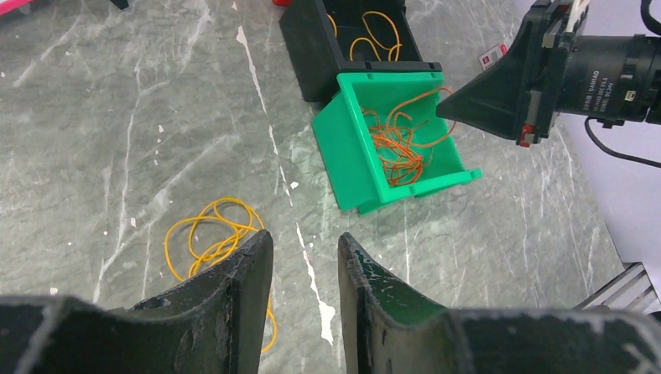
Camera-to-point 364,262 range in centimeters? Point 364,262 sits about 10.6 cm away.
Estimate the real-world distance between point 283,275 and point 626,217. (Unit: centimeters) roughly 69.3 cm
Tell me if point 125,99 is beyond 59 cm from the camera. no
Does point 149,78 or point 626,217 sit farther from the camera? Point 626,217 lies farther out.
